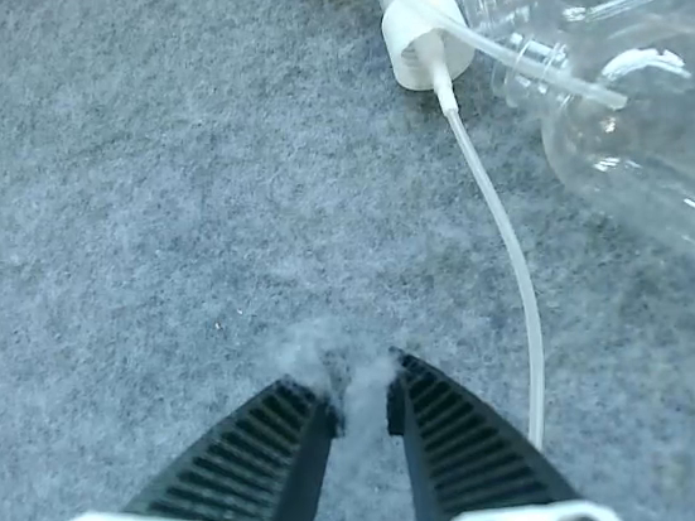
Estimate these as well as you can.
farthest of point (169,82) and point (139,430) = Point (169,82)
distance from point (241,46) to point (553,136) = 11.1 centimeters
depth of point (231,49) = 20.1 centimeters
